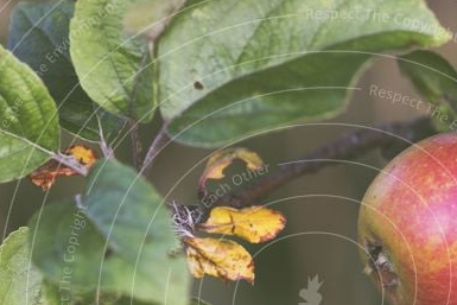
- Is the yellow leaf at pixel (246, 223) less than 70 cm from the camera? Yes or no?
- Yes
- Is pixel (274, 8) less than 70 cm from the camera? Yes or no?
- Yes
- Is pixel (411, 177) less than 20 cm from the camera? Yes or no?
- No
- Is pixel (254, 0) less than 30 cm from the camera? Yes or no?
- No
